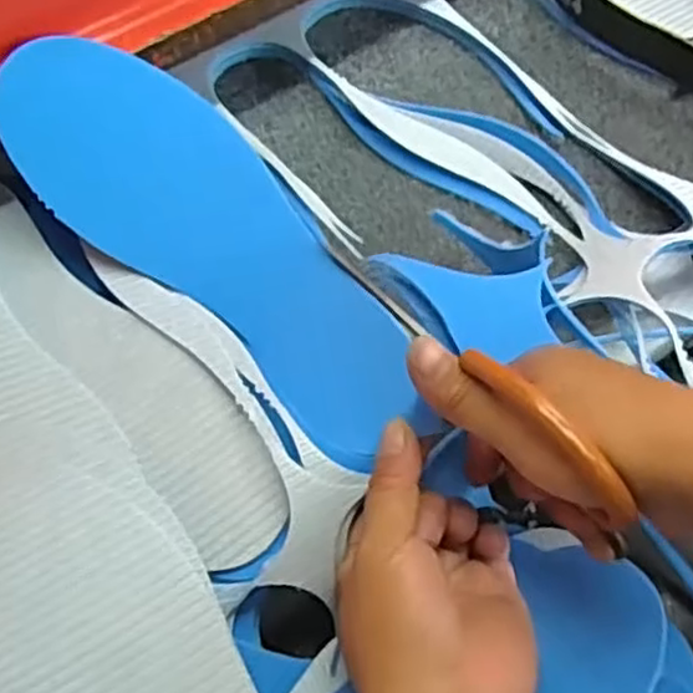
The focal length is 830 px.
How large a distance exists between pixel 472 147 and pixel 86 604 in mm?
316

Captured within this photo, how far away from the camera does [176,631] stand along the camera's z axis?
34.8cm

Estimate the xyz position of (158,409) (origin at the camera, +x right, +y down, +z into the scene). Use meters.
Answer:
(-0.087, 0.029, 0.389)

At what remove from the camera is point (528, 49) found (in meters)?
0.54

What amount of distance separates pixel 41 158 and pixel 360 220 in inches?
6.96

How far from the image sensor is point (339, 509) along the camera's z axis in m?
0.37

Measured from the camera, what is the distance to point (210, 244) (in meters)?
0.42

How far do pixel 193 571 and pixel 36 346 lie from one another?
0.14m

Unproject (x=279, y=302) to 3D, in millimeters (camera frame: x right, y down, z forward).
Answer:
(-34, -22, 416)

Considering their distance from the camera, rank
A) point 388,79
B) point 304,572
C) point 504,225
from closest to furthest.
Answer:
point 304,572 < point 504,225 < point 388,79

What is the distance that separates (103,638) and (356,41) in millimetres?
387

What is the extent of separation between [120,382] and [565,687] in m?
0.24

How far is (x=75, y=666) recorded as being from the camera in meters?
0.34

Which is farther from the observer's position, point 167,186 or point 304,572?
point 167,186

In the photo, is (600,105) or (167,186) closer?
(167,186)

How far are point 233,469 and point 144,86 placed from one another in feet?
0.64

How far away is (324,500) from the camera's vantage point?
0.36 m

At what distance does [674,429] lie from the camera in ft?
0.95

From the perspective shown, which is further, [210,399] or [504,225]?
[504,225]

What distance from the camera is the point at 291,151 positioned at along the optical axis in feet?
1.64

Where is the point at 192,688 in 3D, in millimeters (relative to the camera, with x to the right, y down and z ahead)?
(-62, 137, 344)

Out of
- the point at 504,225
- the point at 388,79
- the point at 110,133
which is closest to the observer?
the point at 110,133

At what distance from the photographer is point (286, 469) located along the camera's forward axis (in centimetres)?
36.5
